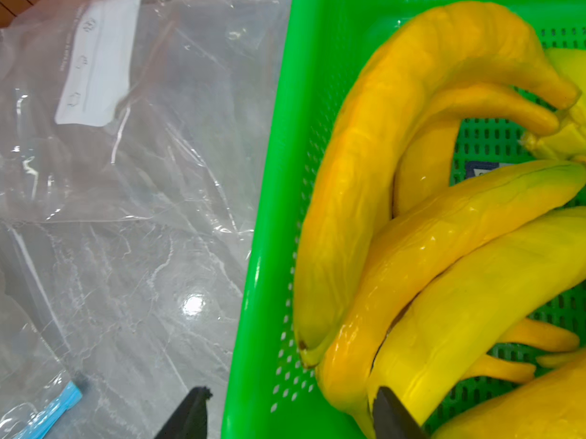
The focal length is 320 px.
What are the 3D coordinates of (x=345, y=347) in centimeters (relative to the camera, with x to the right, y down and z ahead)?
(2.7, 6.0, 16.2)

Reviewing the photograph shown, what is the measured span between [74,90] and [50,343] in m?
0.19

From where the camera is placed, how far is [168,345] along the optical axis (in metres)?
0.24

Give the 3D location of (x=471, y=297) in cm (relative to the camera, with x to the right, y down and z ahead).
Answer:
(8.2, 3.3, 14.7)

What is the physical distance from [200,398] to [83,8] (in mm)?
276

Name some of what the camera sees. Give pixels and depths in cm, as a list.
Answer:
- green basket (254,290): 14.1 cm

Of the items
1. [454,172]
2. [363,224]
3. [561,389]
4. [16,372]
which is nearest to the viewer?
[363,224]

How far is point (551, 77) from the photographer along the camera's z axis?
186 millimetres

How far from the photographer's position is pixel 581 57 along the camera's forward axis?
0.672ft

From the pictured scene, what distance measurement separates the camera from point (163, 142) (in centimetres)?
29.4

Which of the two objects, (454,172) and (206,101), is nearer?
(454,172)

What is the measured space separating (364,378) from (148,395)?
0.557 ft

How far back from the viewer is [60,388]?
0.833ft

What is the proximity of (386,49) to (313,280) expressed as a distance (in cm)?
10.6

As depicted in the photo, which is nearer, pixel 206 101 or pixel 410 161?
pixel 410 161

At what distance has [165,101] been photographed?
306 mm

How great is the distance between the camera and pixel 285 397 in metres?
0.15

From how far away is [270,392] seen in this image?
141 mm
